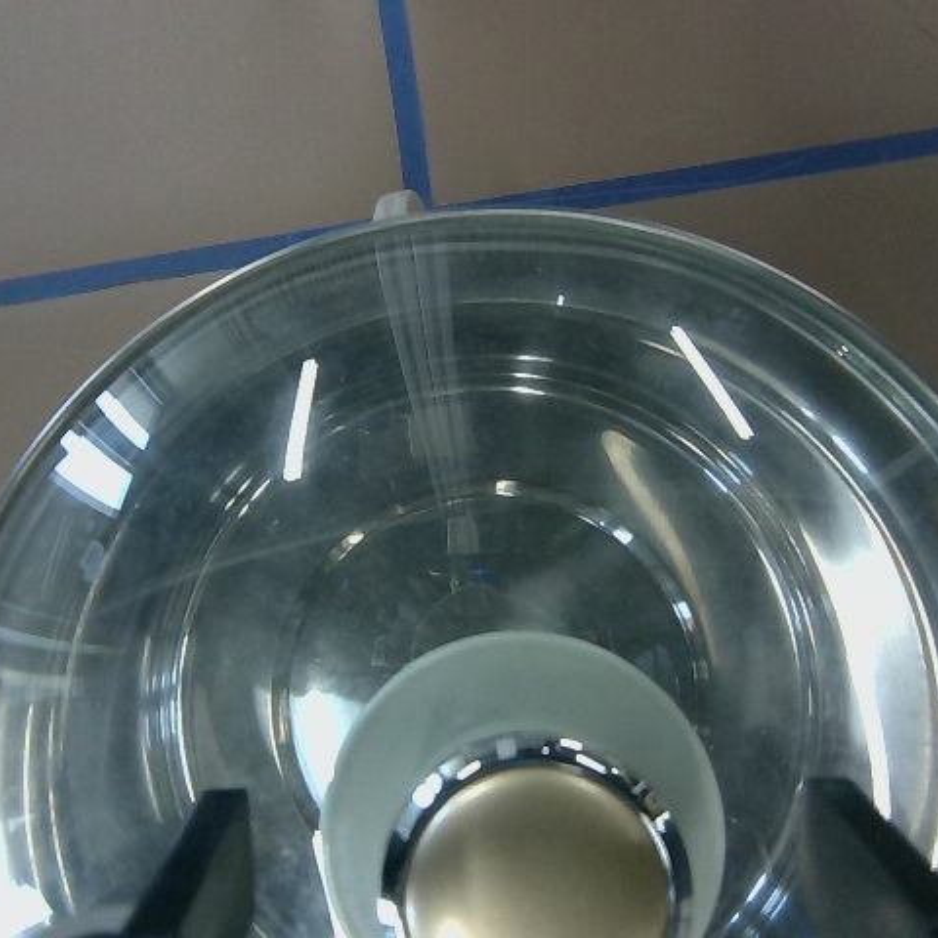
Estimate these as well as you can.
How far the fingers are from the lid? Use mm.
About 104 mm straight-line.
